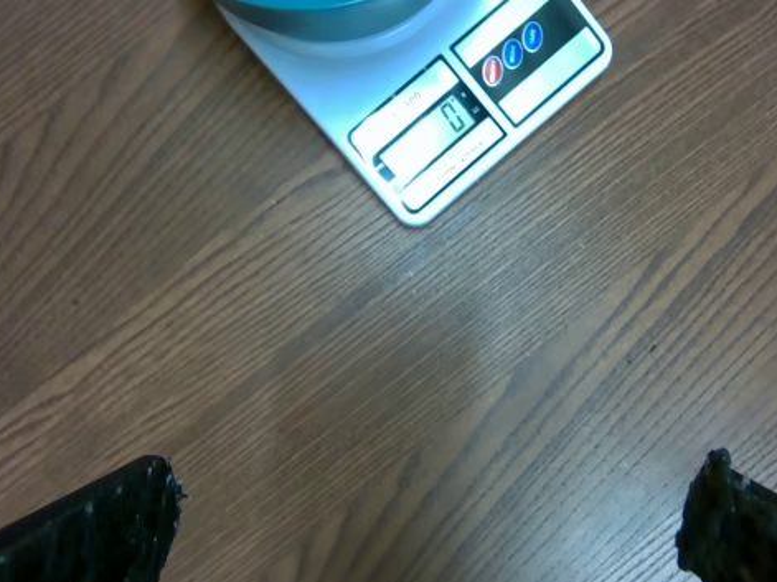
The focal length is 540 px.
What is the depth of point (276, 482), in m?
0.300
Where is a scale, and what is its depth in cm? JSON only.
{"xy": [428, 96], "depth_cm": 28.5}
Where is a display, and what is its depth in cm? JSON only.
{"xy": [446, 122], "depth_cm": 28.7}
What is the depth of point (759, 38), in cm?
31.0
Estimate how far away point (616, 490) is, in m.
0.303
